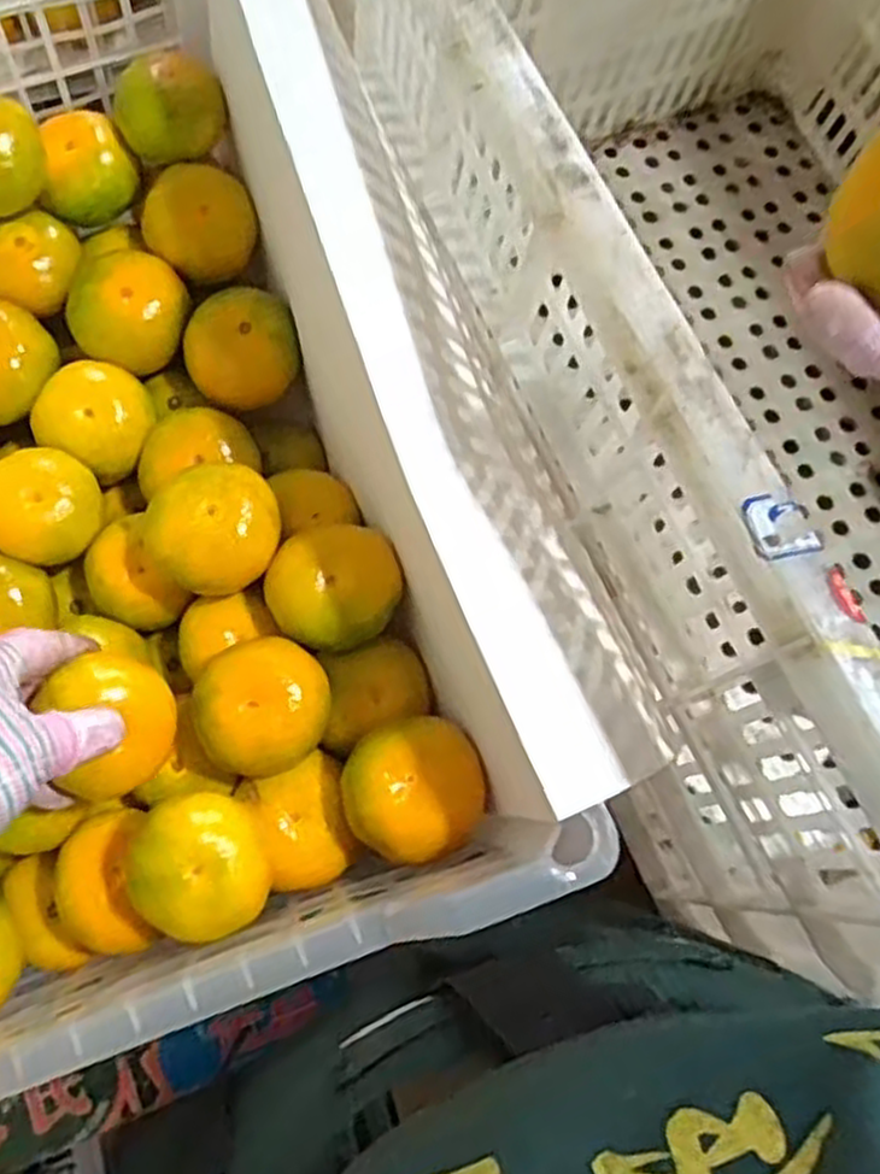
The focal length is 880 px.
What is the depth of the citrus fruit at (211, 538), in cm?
45.6
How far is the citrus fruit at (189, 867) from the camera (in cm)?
40.5
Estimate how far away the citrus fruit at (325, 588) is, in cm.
45.3
